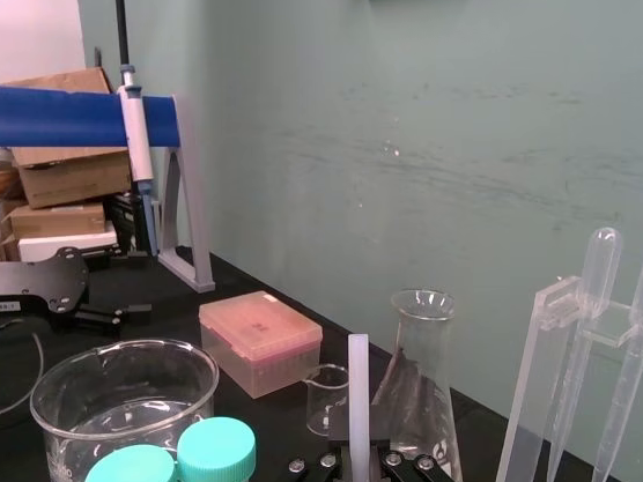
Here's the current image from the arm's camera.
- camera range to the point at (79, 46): 94.4 inches.
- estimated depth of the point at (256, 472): 13.7 inches.
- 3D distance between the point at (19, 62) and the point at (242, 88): 68.4 inches.
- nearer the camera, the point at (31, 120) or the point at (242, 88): The point at (31, 120).
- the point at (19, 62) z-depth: 89.2 inches.
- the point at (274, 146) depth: 43.9 inches.
